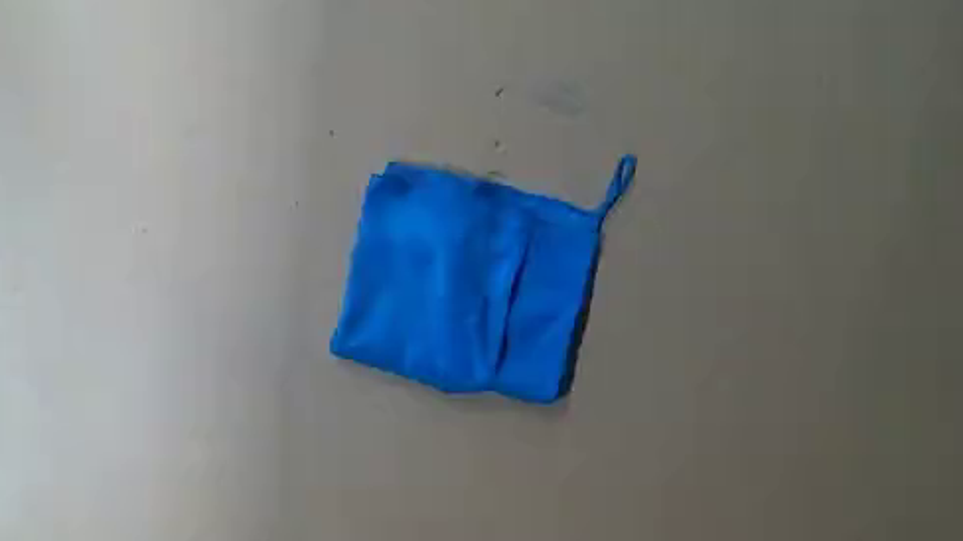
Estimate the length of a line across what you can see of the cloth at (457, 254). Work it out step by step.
Actual size ~ 17.0 cm
Endpoints: (358, 231), (591, 286)
Apparent size = sqrt((591 - 358)**2 + (286 - 231)**2) = 239 px
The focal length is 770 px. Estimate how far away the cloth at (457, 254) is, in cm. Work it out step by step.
Distance = focal length * actual size / apparent size = 770 * 17.0 / 239 = 54.8 cm
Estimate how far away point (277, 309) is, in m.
0.564
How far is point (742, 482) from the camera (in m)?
0.564
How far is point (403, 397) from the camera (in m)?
0.569
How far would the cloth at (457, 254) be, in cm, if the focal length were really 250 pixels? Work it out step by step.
Distance = focal length * actual size / apparent size = 250 * 17.0 / 239 = 17.8 cm
